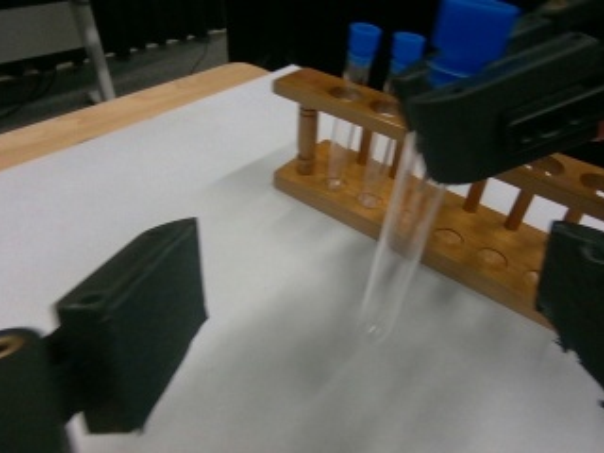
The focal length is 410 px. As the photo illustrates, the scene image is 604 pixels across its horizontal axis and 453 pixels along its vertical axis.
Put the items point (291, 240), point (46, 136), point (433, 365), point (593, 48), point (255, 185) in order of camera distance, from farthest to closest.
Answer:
point (46, 136), point (255, 185), point (291, 240), point (433, 365), point (593, 48)

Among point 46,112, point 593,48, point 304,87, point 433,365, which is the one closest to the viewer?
point 593,48

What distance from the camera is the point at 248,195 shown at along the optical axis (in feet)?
1.019

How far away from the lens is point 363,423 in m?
0.187

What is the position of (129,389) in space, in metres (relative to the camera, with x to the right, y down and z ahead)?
(-0.026, 0.025, 0.064)

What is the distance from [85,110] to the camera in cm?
44.0

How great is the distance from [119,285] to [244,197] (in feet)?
0.804

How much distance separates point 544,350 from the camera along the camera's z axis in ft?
0.712

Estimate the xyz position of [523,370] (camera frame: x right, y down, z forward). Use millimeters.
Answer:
(118, 77, 208)

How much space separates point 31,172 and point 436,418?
326 millimetres

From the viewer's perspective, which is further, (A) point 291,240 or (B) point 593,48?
(A) point 291,240

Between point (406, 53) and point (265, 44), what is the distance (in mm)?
1230

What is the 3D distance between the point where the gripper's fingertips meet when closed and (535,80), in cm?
5.6

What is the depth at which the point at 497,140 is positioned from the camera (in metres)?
0.091

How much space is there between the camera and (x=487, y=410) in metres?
0.192

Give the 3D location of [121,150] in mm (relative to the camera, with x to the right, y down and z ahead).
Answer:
(-149, -64, 350)

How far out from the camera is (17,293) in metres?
0.237

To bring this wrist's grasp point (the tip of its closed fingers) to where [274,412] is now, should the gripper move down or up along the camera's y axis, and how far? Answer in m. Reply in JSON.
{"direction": "down", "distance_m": 0.079}

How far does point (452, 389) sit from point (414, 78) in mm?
160

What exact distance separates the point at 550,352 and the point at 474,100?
191 millimetres

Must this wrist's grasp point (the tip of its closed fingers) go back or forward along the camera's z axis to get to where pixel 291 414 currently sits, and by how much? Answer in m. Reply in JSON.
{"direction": "forward", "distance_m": 0.078}

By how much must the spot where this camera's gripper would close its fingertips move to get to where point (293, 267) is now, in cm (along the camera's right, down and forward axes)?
(-2.4, 1.9, 14.7)

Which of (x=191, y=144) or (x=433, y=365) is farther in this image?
(x=191, y=144)

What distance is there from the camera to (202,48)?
2196 mm

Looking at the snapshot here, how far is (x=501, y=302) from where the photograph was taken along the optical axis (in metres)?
0.239

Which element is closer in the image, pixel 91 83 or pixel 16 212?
pixel 16 212

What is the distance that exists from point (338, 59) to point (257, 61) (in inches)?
13.28
